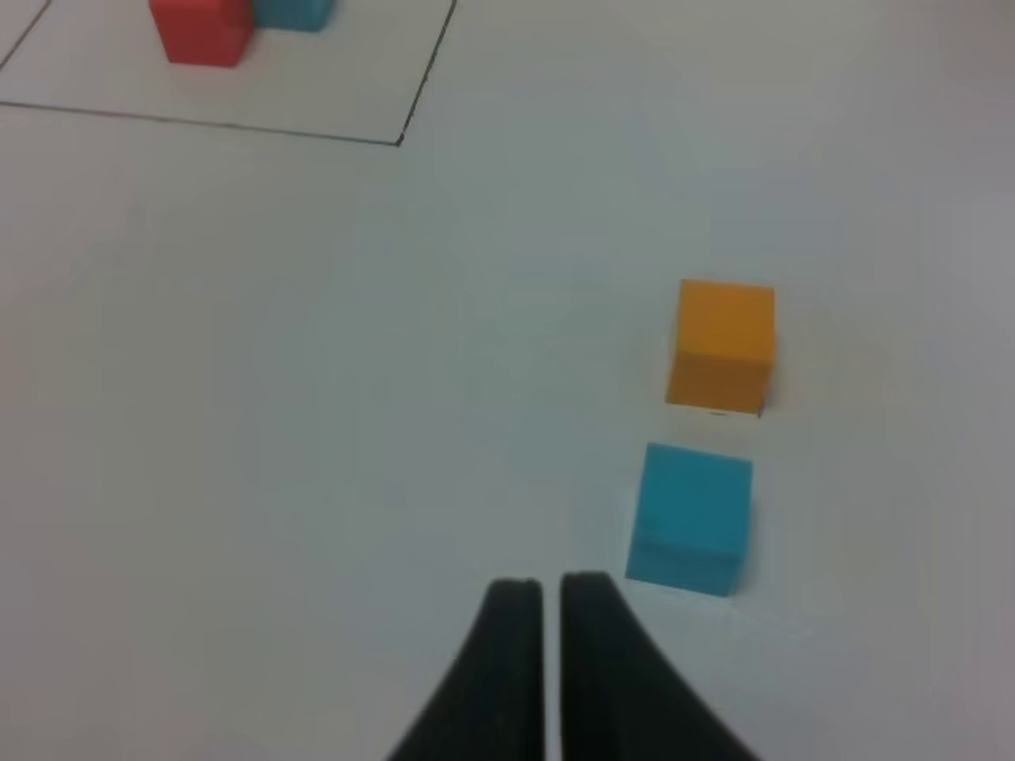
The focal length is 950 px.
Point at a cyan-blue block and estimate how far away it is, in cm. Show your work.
Pixel: (692, 523)
Endpoints: (681, 587), (705, 453)
Size in pixels = sqrt((705 - 681)^2 + (587 - 453)^2) = 136 px
Physical size ≈ 5.2 cm
Distance = focal length * physical size / size in pixels = 950 * 5.2 / 136 = 36.3 cm
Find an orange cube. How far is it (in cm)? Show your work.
Pixel: (723, 357)
Endpoints: (716, 408), (731, 284)
Size in pixels = sqrt((731 - 716)^2 + (408 - 284)^2) = 125 px
Physical size ≈ 5.4 cm
Distance = focal length * physical size / size in pixels = 950 * 5.4 / 125 = 41.0 cm
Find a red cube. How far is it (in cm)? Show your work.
Pixel: (206, 32)
Endpoints: (159, 33), (251, 33)
Size in pixels = 251 - 159 = 92 px
Physical size ≈ 5.0 cm
Distance = focal length * physical size / size in pixels = 950 * 5.0 / 92 = 51.6 cm
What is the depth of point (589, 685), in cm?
9.0
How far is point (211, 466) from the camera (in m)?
0.41
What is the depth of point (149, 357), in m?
0.44
